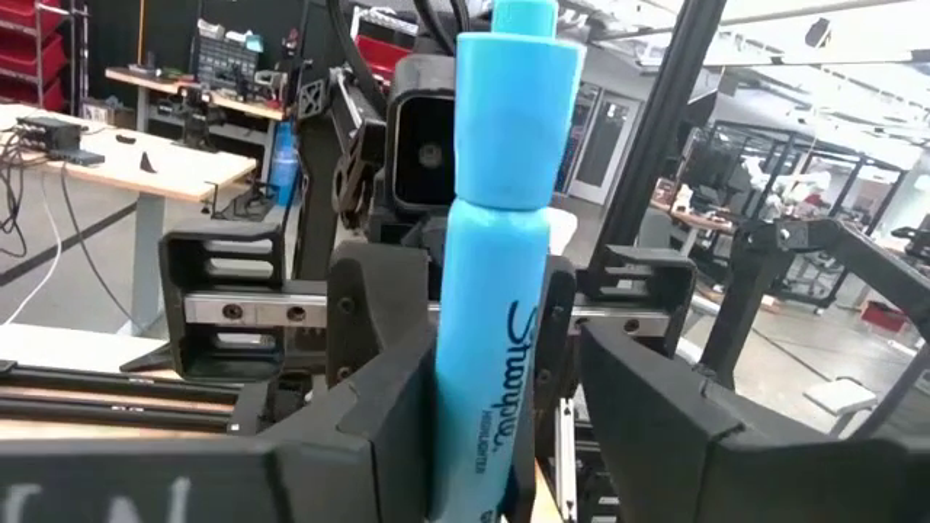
**Question:** Robot, is the blue marker under 1.4 inches from your finger tips? Format: JSON
**Answer:** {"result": false}

